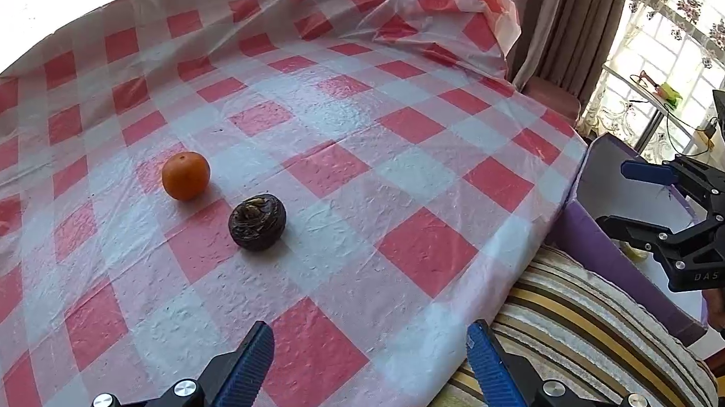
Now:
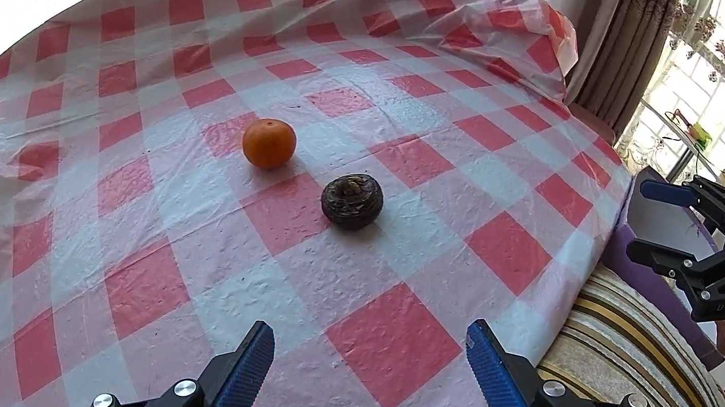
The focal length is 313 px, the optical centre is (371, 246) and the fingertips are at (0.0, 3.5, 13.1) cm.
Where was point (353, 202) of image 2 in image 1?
[253, 224]
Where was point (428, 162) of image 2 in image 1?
[342, 167]
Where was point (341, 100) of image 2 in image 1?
[262, 116]
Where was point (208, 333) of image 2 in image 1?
[143, 360]
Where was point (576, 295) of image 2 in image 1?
[510, 286]
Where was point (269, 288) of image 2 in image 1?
[189, 315]
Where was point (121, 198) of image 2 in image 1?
[72, 243]
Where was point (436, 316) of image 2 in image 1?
[340, 328]
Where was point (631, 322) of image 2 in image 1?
[577, 309]
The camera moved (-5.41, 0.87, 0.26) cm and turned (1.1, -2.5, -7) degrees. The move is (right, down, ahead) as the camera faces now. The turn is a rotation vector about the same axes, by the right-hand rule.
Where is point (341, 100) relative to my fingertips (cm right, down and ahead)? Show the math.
Same point in image 1: (262, 116)
Lens distortion: too large to triangulate
Estimated depth ≈ 30.3 cm
Right of the camera ≈ -3.1 cm
Down from the camera ≈ -15.4 cm
Offset = (right, down, depth) - fingertips = (-3.1, -15.4, 30.3) - (0.0, 3.5, 13.1) = (-3.1, -18.9, 17.2) cm
If I closed now, would that point be between the fingertips? no
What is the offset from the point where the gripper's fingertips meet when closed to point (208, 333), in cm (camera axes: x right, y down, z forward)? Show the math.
Same point in image 1: (143, 360)
Lens distortion: too large to triangulate
Estimated depth ≈ 14.9 cm
Right of the camera ≈ -8.9 cm
Down from the camera ≈ 4.8 cm
Offset = (right, down, depth) - fingertips = (-8.9, 4.8, 14.9) - (0.0, 3.5, 13.1) = (-8.9, 1.3, 1.8) cm
If I closed now, would that point be between the fingertips? no
